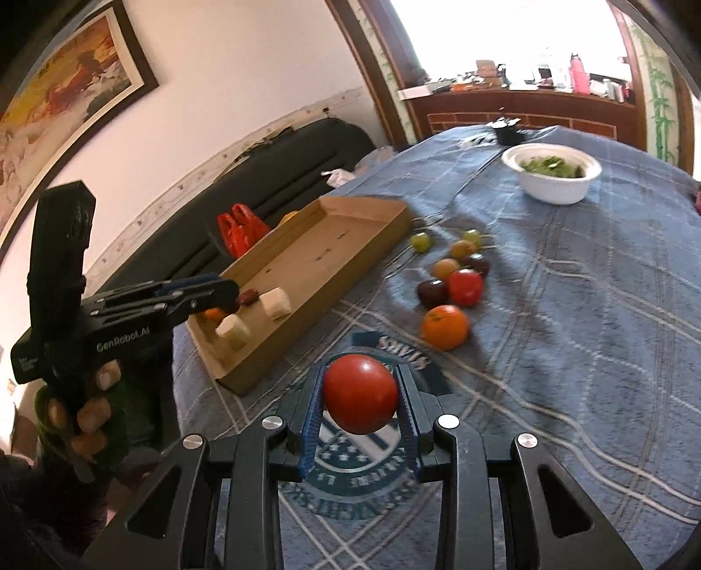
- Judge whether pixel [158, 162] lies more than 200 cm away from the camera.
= No.
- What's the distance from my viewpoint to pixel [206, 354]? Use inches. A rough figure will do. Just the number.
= 10
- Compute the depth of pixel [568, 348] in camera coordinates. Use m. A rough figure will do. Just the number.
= 0.16
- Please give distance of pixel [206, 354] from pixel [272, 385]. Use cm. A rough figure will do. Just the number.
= 9
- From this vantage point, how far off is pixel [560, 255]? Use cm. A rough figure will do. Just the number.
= 22
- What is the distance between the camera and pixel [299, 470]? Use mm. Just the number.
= 65
